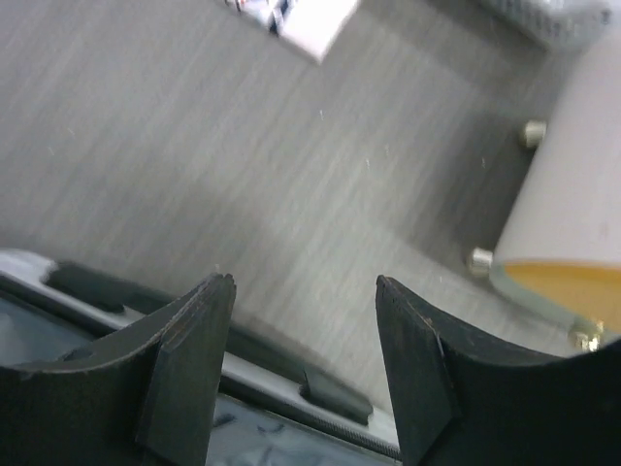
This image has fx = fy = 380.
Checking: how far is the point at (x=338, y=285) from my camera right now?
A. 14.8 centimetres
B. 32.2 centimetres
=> B. 32.2 centimetres
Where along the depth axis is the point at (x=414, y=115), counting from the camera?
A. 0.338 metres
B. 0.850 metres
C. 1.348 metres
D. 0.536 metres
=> A. 0.338 metres
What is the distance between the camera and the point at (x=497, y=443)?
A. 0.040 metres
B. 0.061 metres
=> B. 0.061 metres
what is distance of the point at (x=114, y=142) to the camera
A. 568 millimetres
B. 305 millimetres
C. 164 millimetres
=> B. 305 millimetres
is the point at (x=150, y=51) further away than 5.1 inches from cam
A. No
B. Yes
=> B. Yes
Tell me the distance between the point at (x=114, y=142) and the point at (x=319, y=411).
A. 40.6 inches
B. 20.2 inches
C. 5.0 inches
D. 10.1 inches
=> D. 10.1 inches
